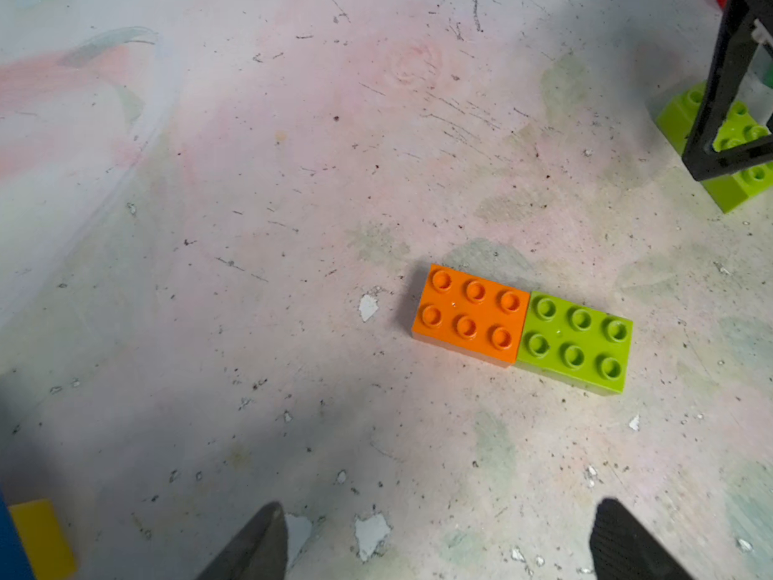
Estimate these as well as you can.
If the camera pans right, does the lime-green studded plastic brick seen at (576, 342) leave the frame later or earlier than whatever is at the centre right now?
later

With the gripper at the image centre, which of its sides is less likely to bump the lime-green studded plastic brick seen at (576, 342), right or left?
left

